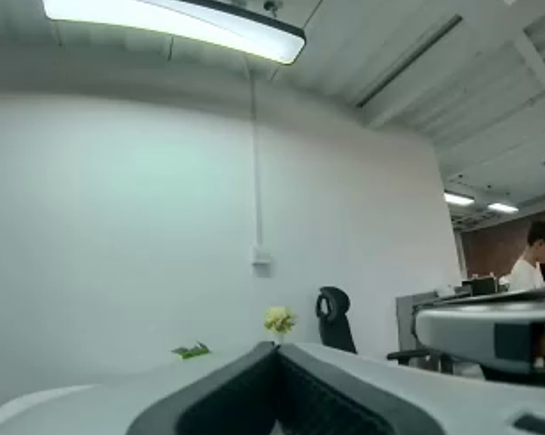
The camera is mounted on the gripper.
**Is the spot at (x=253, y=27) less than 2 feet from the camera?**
no

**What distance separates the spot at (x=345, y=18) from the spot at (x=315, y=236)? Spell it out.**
four feet

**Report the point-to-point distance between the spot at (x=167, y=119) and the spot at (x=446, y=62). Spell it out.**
six feet

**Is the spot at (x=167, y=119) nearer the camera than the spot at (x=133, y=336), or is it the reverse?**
the spot at (x=133, y=336)

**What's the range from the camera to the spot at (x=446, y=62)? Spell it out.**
five feet

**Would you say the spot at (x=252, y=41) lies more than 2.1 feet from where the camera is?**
yes

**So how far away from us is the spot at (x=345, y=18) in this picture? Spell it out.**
four feet

